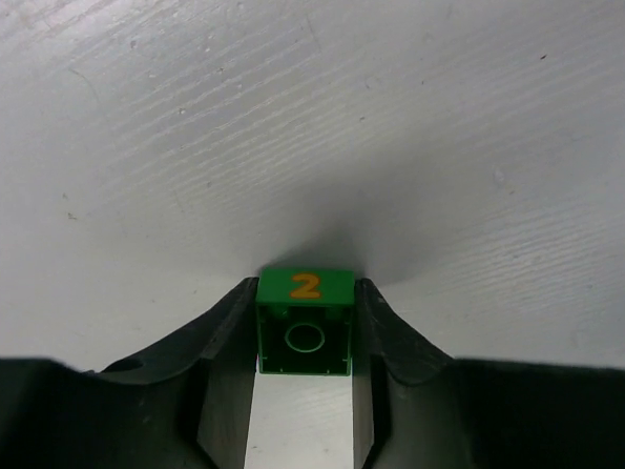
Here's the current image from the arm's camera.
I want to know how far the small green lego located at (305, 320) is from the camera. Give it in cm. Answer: 12.9 cm
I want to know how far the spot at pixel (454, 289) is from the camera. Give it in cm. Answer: 14.7 cm
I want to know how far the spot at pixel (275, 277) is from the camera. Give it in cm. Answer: 13.9 cm
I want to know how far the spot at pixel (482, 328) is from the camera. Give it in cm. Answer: 15.5 cm
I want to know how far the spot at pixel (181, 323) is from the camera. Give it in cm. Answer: 16.3 cm
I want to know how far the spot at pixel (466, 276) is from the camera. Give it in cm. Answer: 14.4 cm
